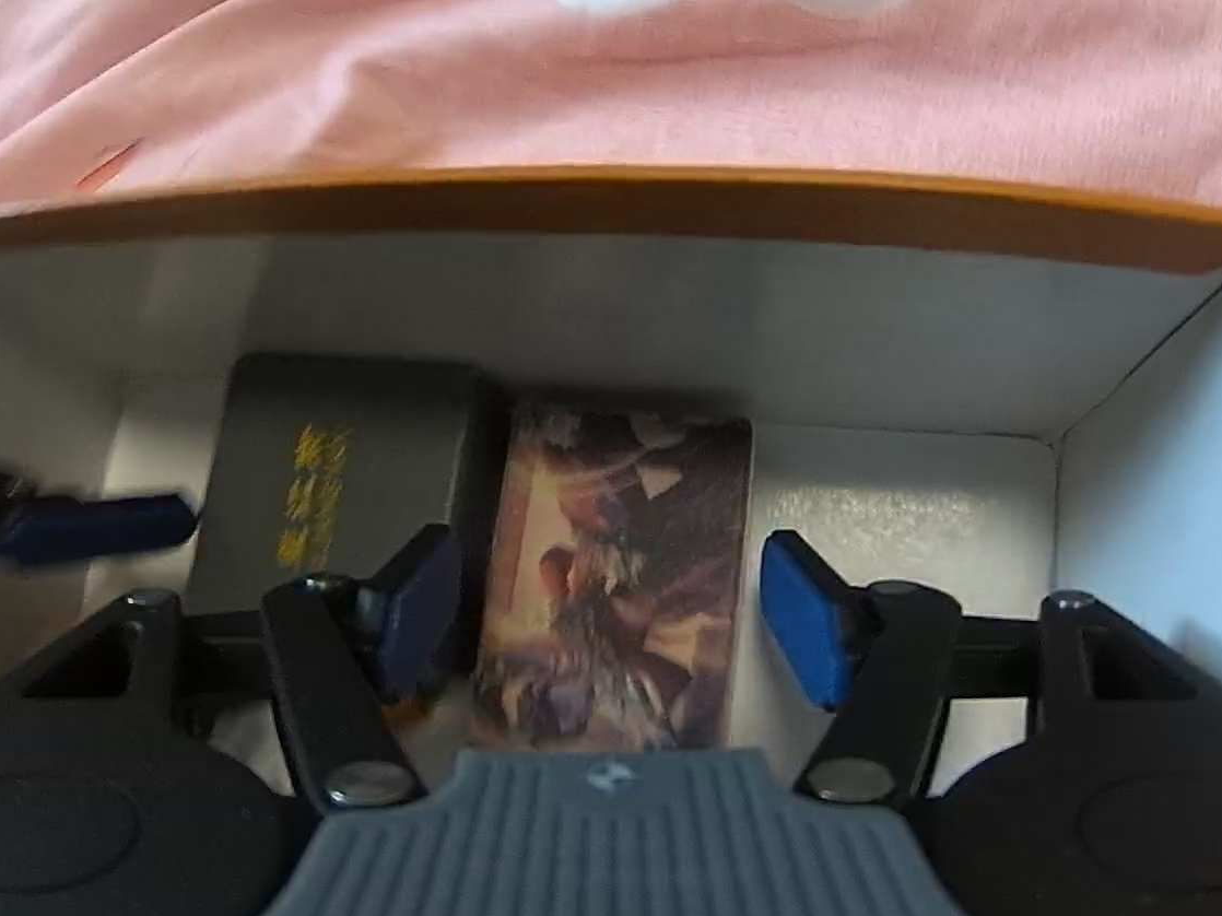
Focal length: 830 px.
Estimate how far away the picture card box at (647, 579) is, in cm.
18.8
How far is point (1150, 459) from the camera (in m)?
0.135
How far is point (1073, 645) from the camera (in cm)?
7.5
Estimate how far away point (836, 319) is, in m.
0.136
